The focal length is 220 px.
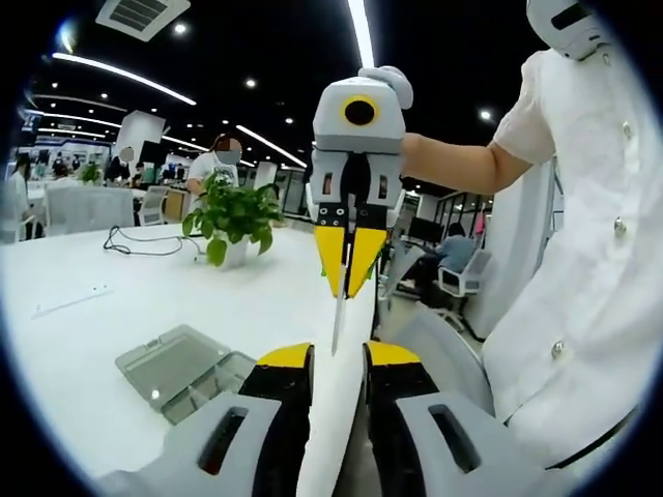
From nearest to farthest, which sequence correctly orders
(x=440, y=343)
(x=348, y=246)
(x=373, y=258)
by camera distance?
(x=373, y=258) < (x=348, y=246) < (x=440, y=343)

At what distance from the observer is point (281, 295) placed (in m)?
0.599

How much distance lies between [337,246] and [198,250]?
81.8 cm

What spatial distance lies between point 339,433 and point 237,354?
0.180 m

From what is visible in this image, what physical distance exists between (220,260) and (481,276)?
8.181 feet

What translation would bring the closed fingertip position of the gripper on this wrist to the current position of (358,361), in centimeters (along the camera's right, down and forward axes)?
(4.1, 16.5, 26.7)

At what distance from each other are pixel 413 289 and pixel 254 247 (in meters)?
2.380

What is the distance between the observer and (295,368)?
81mm

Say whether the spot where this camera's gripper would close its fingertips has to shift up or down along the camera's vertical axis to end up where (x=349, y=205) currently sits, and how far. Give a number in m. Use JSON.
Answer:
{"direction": "up", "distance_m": 0.092}

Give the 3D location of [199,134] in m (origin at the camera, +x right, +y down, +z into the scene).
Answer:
(-3.585, -2.976, 4.343)

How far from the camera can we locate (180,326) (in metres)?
0.282

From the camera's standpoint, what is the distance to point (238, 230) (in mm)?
644

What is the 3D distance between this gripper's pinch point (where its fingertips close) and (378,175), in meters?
0.132

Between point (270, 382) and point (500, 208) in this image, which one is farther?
point (500, 208)

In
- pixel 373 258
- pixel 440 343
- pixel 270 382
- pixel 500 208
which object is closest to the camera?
pixel 270 382

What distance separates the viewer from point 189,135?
14.065 feet

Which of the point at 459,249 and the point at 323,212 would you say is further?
the point at 459,249

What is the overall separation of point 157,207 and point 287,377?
125.41 inches

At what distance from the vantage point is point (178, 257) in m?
0.622

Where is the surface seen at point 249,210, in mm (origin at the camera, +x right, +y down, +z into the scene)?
(-270, -114, 635)

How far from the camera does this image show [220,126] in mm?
4168

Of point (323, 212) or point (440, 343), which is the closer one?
point (323, 212)

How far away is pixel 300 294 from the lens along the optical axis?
63.7 cm

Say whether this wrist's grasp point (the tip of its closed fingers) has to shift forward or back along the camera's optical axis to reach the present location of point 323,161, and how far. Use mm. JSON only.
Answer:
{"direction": "forward", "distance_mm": 63}

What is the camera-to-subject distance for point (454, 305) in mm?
2415

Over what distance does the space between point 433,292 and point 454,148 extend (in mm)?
2695

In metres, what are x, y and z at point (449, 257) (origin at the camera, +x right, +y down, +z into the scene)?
(1.319, 0.116, 2.308)
